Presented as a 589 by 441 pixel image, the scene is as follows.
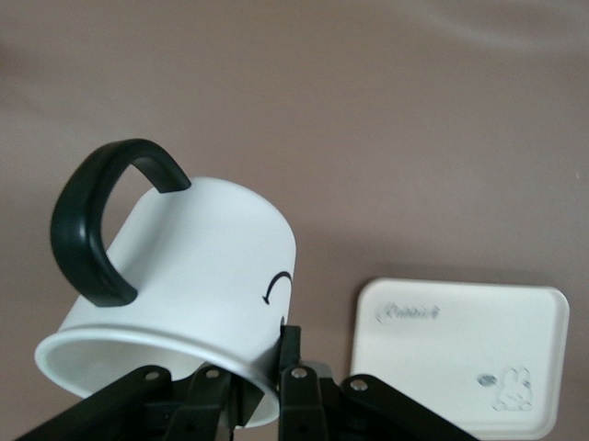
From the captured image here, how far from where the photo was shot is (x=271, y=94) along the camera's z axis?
0.444 metres

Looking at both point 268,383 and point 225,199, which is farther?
point 225,199

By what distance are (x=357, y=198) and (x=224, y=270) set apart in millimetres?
354

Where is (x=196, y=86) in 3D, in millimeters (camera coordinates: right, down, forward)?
(-123, -168, 432)

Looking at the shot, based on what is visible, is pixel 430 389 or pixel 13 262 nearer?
pixel 13 262

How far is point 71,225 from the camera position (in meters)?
0.098

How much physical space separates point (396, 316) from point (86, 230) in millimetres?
443

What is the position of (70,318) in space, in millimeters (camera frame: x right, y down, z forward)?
(-78, 32, 121)

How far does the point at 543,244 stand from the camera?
1.650 ft

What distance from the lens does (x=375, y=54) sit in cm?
45.7

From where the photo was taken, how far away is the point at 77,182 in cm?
10.6

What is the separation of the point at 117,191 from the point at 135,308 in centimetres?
36.2

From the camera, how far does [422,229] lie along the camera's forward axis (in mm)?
479

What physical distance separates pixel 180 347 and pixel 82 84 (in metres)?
0.427

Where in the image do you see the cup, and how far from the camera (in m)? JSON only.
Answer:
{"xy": [198, 276], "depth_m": 0.125}

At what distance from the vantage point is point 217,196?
153 millimetres

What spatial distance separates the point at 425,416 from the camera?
0.096 metres

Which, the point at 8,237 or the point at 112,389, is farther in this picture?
the point at 8,237
